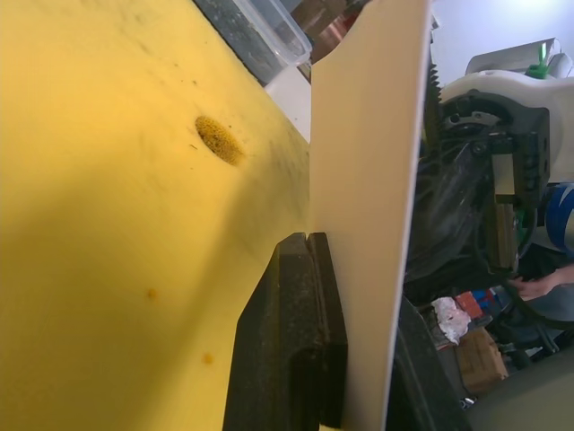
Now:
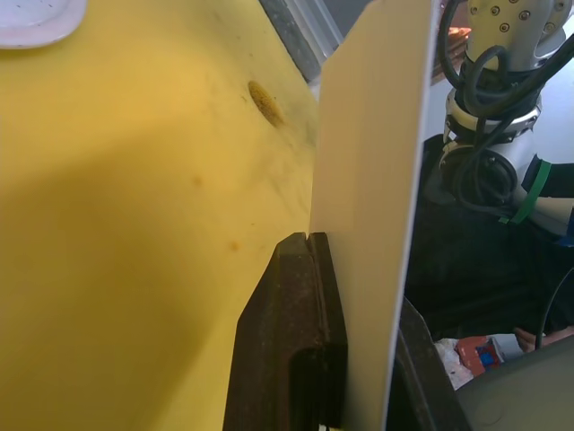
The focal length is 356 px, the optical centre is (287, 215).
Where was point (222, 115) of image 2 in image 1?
[169, 182]
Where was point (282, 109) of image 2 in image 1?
[240, 136]
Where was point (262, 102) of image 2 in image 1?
[215, 140]
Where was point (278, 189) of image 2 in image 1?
[249, 247]
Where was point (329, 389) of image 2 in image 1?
on the gripper
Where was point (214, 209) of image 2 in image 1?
[176, 322]
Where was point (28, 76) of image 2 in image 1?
out of view
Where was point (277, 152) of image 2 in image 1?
[242, 197]
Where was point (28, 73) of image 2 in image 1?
out of view
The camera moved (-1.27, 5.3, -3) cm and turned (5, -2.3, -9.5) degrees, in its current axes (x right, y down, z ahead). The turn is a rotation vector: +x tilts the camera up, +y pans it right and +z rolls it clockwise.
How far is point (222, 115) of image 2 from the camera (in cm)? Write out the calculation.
In image 1: (169, 182)
Lens distortion: small
Corrected for the turn = (169, 182) rotated by (-5, 2.3, 9.5) degrees = (190, 196)
Parallax in y = 196 - 115 = 81 px
Pixels from centre = 196 - 215 = -19 px
Depth = (focal length * move down - pixels from centre * move ahead) / parallax = (356 * 5.3 - (-19) * (-3)) / 81 = (1886.8 - 57) / 81 = 1829.8 / 81 = 22.6 cm
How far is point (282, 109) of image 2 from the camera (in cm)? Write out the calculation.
In image 1: (240, 136)
Lens distortion: small
Corrected for the turn = (240, 136) rotated by (-5, 2.3, 9.5) degrees = (266, 163)
Parallax in y = 163 - 109 = 54 px
Pixels from centre = 163 - 215 = -52 px
Depth = (focal length * move down - pixels from centre * move ahead) / parallax = (356 * 5.3 - (-52) * (-3)) / 54 = (1886.8 - 156) / 54 = 1730.8 / 54 = 32.1 cm
